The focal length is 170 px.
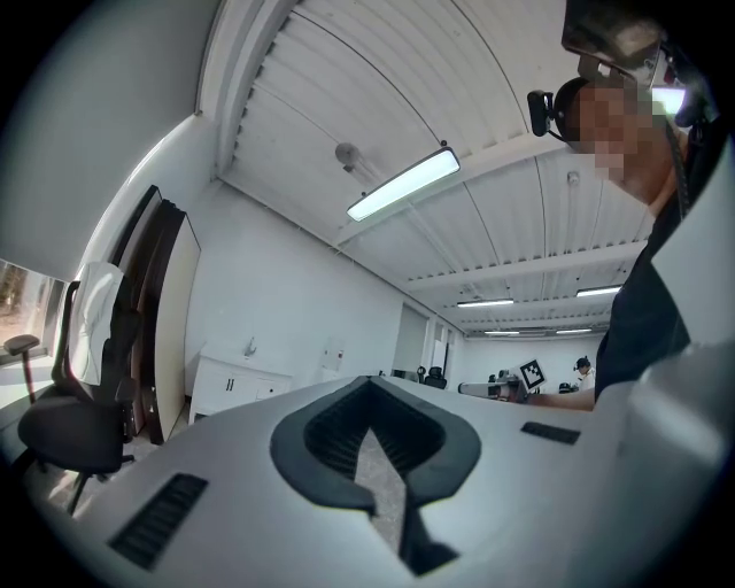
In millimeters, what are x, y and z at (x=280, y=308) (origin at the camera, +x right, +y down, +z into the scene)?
(-1215, 215, 2271)

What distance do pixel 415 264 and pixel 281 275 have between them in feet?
7.609

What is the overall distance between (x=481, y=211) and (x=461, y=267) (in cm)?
127.6

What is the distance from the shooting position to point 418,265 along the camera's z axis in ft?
10.610

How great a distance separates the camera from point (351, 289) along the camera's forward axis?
3161mm

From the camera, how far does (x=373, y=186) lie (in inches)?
71.23

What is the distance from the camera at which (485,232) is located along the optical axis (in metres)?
1.998

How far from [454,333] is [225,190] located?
656.4cm

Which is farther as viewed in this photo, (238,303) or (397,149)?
(238,303)

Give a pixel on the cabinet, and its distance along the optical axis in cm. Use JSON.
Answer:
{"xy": [236, 385], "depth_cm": 137.8}

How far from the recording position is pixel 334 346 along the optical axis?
2341mm

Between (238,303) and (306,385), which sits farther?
(306,385)

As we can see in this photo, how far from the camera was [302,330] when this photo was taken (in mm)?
2445

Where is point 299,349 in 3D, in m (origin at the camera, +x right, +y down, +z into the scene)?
(-0.999, 0.826, 2.363)

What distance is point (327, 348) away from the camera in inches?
91.99

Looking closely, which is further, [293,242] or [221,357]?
[293,242]

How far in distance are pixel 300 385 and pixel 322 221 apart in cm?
253.5

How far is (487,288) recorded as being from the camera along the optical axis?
3334mm
